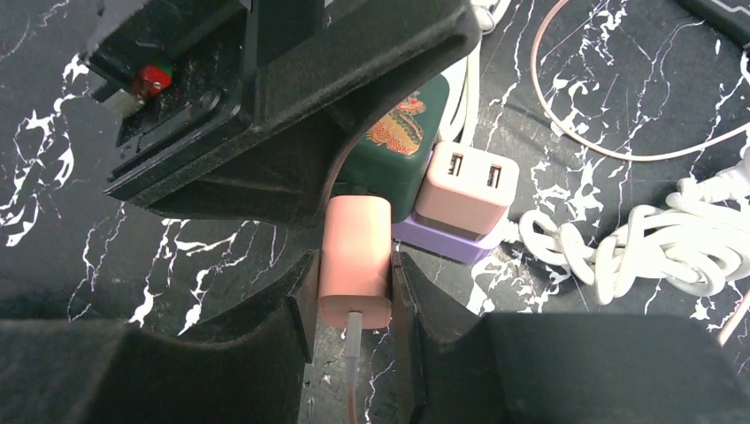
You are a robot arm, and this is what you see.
Input: The gripper's maximum opening is 79 mm. Is the beige adapter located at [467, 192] narrow enough to go between the fingers? Return a boolean.
Output: True
Input: what move in the camera's directions, left/right, up/down and forward/back, gets the green block located at [384, 168] to where the beige adapter located at [467, 192] is? I need it in millimeters. A rough figure will do. Positive means right and down and forward.
Output: 36, 9, 10
